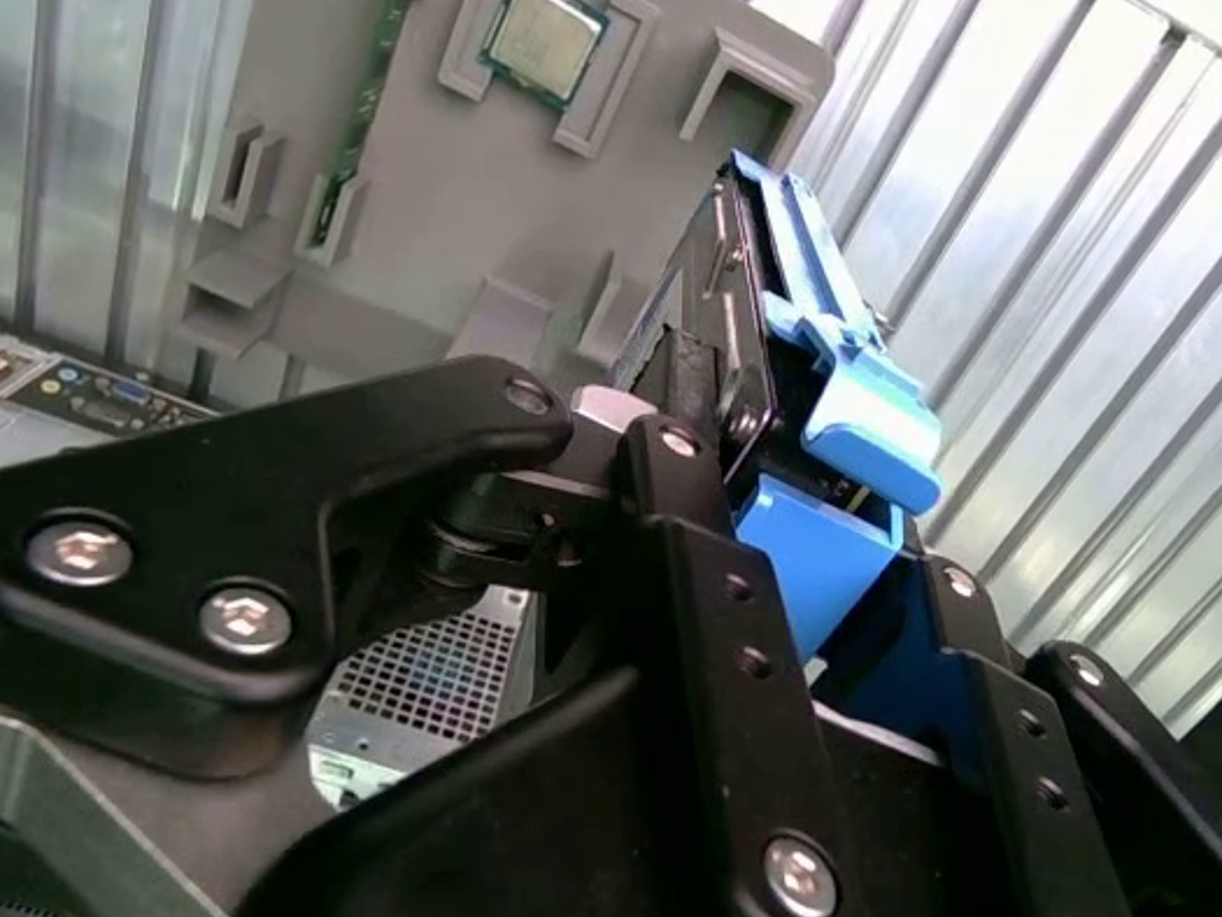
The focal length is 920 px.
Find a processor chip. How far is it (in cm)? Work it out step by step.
Pixel: (545, 31)
Edges: (499, 12), (588, 63)
Apparent size = sqrt((588 - 499)**2 + (63 - 12)**2) = 103 px
Physical size ~ 3.6 cm
Distance = focal length * physical size / apparent size = 920 * 3.6 / 103 = 32.2 cm
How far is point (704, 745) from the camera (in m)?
0.07
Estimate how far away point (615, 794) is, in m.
0.07
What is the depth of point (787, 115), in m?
0.35
